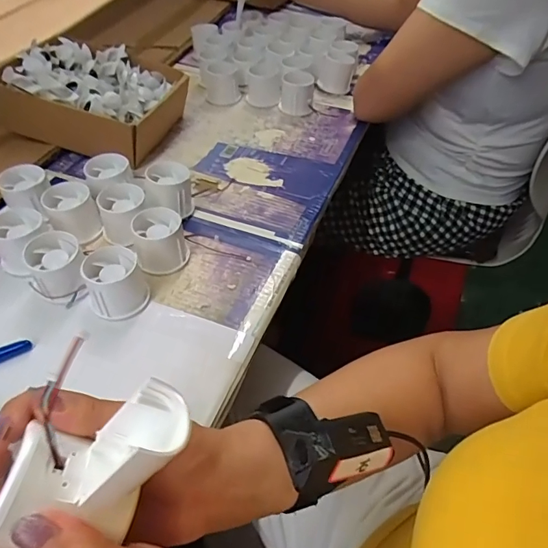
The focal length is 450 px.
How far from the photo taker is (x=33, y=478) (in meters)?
0.191

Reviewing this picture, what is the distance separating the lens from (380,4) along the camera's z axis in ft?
3.190

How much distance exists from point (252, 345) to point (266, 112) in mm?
451

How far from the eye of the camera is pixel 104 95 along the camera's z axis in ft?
2.007

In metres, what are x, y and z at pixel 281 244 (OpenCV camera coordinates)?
(0.009, -0.034, 0.518)

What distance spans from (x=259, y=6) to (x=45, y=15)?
0.489 meters

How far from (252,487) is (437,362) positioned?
174 millimetres

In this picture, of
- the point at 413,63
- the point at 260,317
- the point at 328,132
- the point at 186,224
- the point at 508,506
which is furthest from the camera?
the point at 328,132

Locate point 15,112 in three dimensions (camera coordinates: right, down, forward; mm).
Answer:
(-337, -210, 582)

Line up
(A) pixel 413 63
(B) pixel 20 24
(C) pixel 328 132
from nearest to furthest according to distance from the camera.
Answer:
(A) pixel 413 63, (C) pixel 328 132, (B) pixel 20 24

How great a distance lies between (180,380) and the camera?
41.0 cm

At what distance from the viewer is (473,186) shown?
743 mm

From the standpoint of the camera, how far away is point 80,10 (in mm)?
1043

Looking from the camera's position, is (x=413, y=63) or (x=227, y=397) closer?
(x=227, y=397)

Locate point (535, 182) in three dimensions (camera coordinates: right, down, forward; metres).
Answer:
(0.431, -0.150, 0.737)

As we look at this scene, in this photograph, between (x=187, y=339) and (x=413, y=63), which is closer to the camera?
(x=187, y=339)

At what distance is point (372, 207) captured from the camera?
81.5cm

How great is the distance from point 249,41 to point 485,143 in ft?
1.460

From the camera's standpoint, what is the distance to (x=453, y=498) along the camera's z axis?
0.242 metres

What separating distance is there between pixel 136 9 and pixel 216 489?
1.153m

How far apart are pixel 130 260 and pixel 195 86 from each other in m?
0.465

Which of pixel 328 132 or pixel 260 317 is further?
pixel 328 132

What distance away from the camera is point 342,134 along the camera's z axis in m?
0.683
